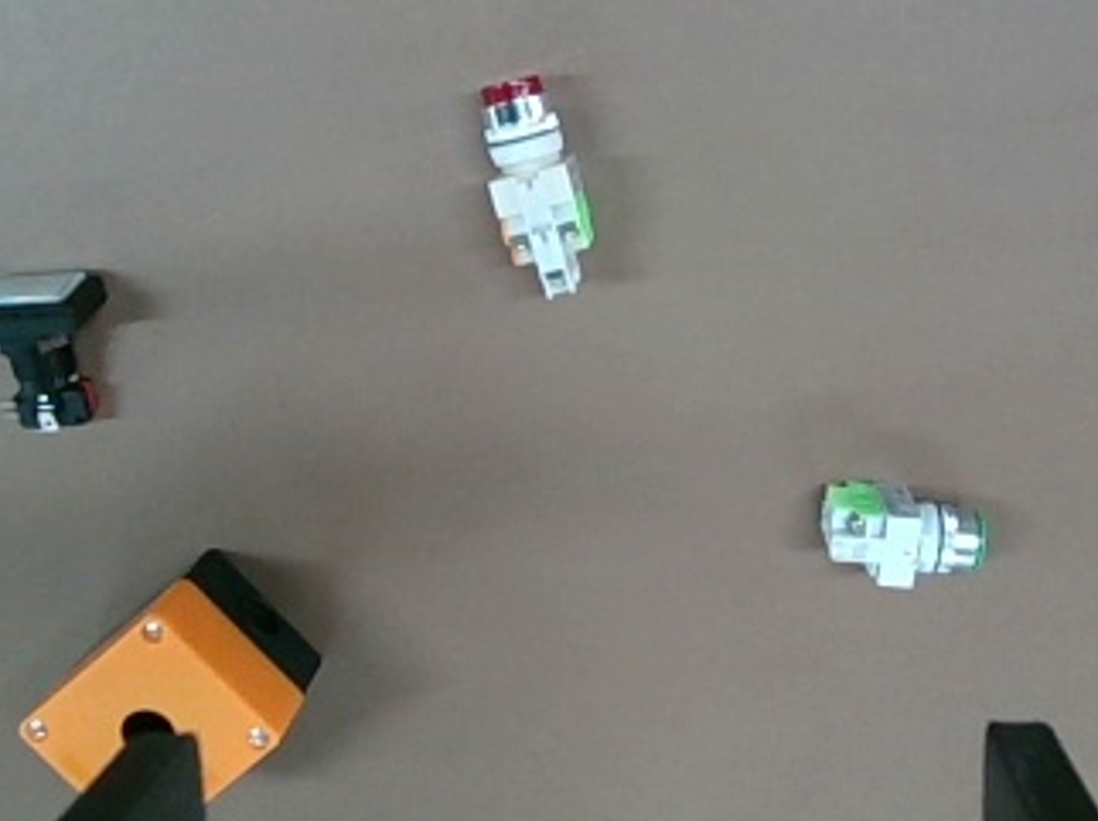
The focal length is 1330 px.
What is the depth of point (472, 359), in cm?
54.3
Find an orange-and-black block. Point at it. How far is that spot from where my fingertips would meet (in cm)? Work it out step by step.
Where the fingertips would meet: at (603, 759), depth ≈ 16.4 cm
Orange-and-black block: at (209, 662), depth ≈ 49.9 cm
Forward = object depth − fingertip depth = 49.9 − 16.4 = 33.5 cm
Right of the fingertips ≈ -17.0 cm
Down from the fingertips ≈ 9.1 cm
Distance = √(forward² + right² + down²) = √(33.5² + (-17.0)² + 9.1²) = 38.7 cm
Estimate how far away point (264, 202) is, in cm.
53.0
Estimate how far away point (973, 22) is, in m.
0.514
